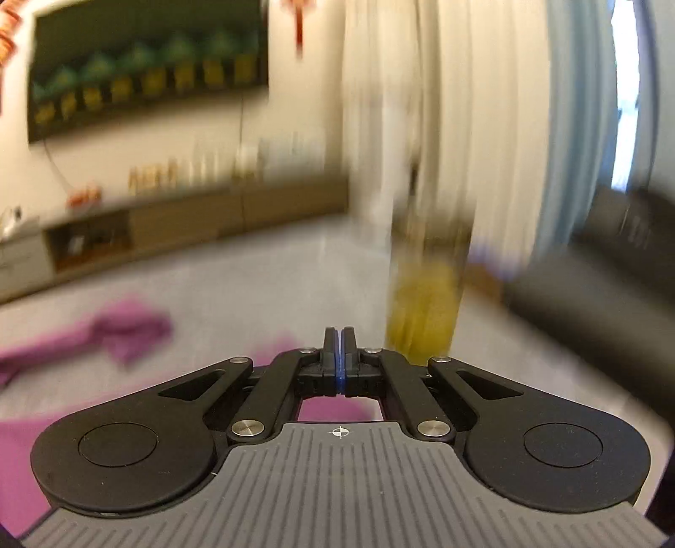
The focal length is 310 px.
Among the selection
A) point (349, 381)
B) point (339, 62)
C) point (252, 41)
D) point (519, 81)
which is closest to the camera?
point (349, 381)

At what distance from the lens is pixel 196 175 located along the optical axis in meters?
1.428

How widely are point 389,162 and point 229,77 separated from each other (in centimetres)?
96.6

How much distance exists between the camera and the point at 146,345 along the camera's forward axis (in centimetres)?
30.8

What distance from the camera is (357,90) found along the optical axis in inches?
57.45

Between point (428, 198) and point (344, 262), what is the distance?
1386 millimetres

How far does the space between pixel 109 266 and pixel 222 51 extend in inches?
47.34

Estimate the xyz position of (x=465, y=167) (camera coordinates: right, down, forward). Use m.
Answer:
(0.609, -0.533, 1.441)

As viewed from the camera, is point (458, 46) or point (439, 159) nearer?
point (458, 46)

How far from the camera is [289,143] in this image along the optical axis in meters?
1.699

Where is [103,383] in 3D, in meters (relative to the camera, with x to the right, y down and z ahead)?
(-0.258, 0.118, 0.247)

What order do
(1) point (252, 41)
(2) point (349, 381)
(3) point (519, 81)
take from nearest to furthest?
1. (2) point (349, 381)
2. (3) point (519, 81)
3. (1) point (252, 41)

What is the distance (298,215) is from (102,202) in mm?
1056

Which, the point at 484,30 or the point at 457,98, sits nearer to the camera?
the point at 484,30

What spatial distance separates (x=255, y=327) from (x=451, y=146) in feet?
4.878

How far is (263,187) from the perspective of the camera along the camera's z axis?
4.616 ft

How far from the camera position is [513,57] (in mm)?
953

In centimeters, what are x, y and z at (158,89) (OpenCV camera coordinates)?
(-91.6, -91.1, 115.5)

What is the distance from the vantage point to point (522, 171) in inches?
45.03

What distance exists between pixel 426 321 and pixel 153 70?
65.68 inches

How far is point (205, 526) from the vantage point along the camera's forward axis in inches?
1.30

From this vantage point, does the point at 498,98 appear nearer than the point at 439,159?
Yes

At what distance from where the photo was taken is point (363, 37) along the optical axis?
127.0cm
